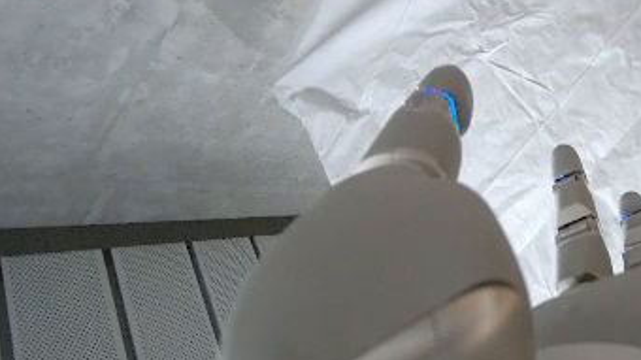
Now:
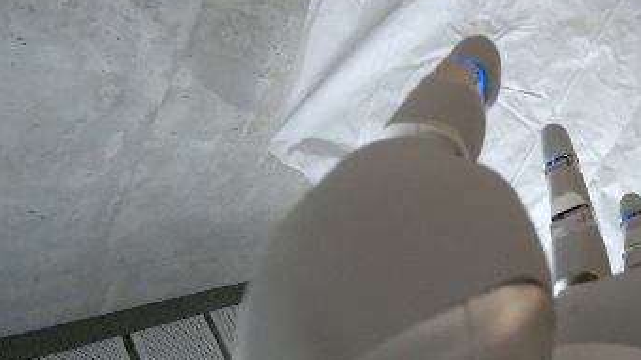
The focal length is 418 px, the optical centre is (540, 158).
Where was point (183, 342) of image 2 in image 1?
[162, 266]
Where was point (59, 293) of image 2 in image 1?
[45, 195]
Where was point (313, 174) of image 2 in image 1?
[311, 124]
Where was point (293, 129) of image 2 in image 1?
[298, 75]
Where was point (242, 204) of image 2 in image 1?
[238, 141]
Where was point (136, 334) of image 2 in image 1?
[117, 250]
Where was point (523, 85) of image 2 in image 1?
[530, 73]
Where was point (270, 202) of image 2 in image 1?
[267, 144]
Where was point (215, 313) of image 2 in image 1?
[198, 244]
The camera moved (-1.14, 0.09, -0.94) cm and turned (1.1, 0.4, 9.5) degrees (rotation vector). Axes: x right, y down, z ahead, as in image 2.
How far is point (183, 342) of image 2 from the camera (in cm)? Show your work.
In image 1: (162, 266)
Lens distortion: small, but non-square pixels can throw off triangulation
Depth by eye ~ 125.9 cm
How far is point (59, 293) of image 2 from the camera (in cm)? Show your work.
In image 1: (45, 195)
Lens distortion: small, but non-square pixels can throw off triangulation
Depth by eye ~ 105.1 cm
